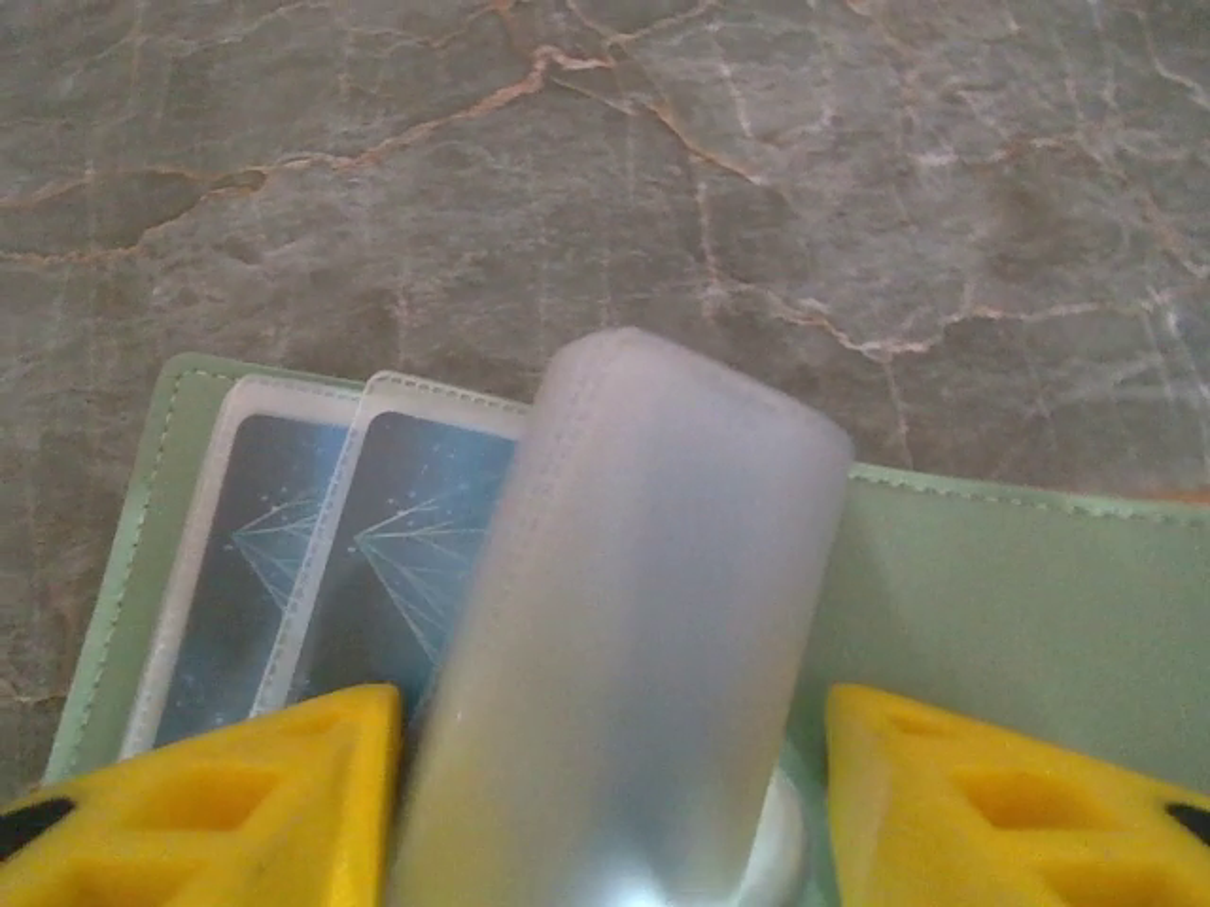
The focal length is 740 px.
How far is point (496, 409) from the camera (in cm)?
11.4
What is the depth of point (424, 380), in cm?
11.8
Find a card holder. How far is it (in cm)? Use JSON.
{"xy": [1021, 605], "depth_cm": 9.7}
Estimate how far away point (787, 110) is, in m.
0.119
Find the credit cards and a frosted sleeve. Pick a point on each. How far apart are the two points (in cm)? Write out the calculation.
Credit cards: at (286, 556), depth ≈ 11.3 cm
Frosted sleeve: at (643, 605), depth ≈ 7.9 cm
Gap across the image ≈ 5.3 cm
Depth gap = 11.3 - 7.9 = 3.4 cm
Straight-line distance = √(gap across the image² + depth gap²) = √(5.3² + 3.4²) = 6.3 cm
